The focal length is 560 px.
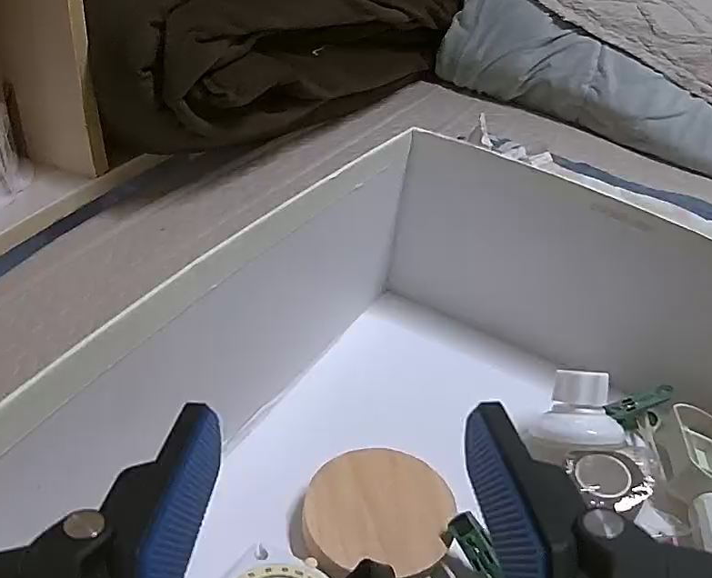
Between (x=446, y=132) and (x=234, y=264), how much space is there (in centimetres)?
52.0

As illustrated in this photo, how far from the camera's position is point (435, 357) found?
0.33 metres

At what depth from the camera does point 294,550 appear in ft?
0.72

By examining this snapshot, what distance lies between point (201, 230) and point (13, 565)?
393mm

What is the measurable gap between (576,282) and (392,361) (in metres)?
0.12

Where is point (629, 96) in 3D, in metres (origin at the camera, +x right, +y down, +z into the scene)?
(0.387, -0.267, 0.687)

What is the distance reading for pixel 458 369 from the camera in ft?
1.05

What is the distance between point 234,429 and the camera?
0.837 feet

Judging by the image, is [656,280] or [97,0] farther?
[97,0]

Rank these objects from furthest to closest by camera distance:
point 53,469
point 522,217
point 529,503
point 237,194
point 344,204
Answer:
point 237,194 > point 522,217 > point 344,204 > point 53,469 > point 529,503

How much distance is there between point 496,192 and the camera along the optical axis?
303 millimetres

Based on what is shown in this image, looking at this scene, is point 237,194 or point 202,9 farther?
point 237,194

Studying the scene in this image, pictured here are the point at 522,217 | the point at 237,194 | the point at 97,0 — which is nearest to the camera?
the point at 522,217

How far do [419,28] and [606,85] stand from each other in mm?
277

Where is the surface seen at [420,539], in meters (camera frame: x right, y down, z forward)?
(0.027, 0.103, 0.213)

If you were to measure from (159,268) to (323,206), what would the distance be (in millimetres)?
201

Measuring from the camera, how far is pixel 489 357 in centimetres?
33.2

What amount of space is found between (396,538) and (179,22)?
383 millimetres

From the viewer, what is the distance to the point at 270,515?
0.757 feet

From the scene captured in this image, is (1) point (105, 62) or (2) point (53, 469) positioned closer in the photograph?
(2) point (53, 469)

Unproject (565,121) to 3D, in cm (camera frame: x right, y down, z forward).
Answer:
(30.9, -24.4, 75.6)

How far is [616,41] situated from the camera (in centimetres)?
68.7

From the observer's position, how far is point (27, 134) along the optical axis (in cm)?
46.8
